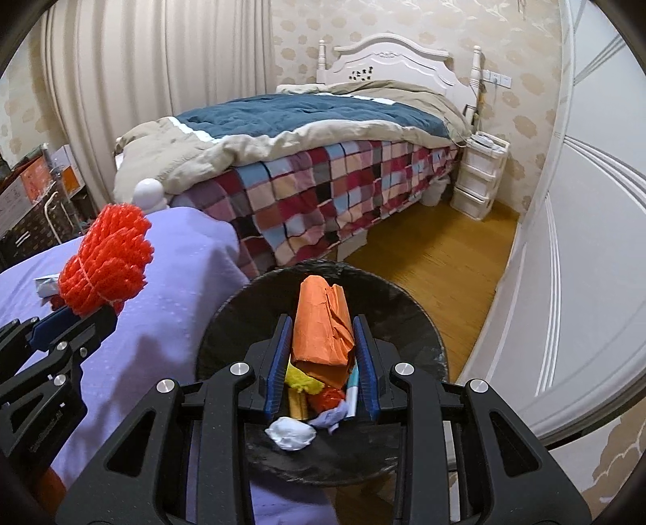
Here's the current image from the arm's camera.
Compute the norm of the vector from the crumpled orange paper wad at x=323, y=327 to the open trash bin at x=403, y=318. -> 21.9 cm
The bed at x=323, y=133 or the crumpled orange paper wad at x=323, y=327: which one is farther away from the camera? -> the bed
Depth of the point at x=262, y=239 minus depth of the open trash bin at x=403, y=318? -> 29.8 cm
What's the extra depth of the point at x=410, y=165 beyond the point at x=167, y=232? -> 72.3 cm
